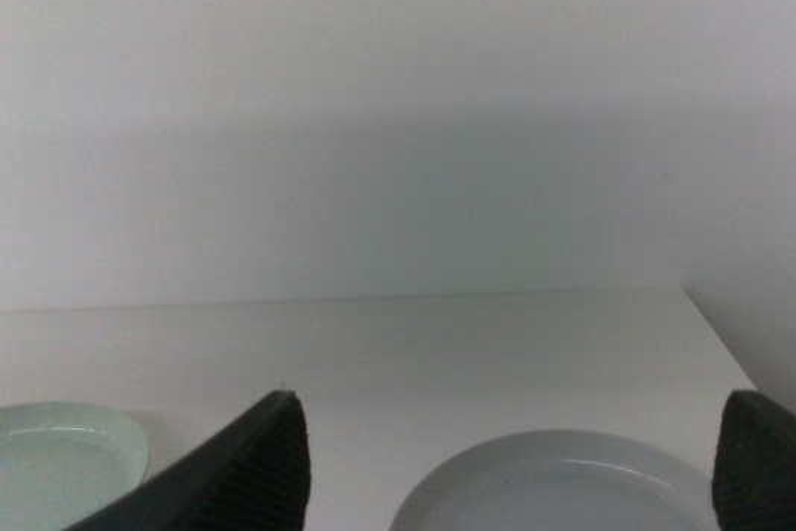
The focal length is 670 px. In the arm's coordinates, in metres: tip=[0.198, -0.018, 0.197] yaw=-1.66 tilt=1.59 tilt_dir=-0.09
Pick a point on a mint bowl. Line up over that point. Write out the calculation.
Mint bowl: at (67, 457)
Going straight down, the gripper lands: below the picture
Gap right in the picture ≈ -0.275 m
Gap up in the picture ≈ 0.264 m
Picture right, in the arm's axes = (cos(yaw), sin(yaw)) = (cos(-1.66), sin(-1.66)) = (-0.089, -0.996)
Picture up, in the arm's axes = (-sin(yaw), cos(yaw)) = (0.996, -0.089)
Move = gap right × picture right + gap up × picture up = -0.275 × (-0.089, -0.996) + 0.264 × (0.996, -0.089) = (0.287, 0.250) m
Goal = tip + move = (0.198, -0.018) + (0.287, 0.250) = (0.485, 0.232) m
Distance to move = √(0.287² + 0.250²) = 0.381 m
Already lined up (within 0.02 m)? 0.381 ≥ 0.02, so no
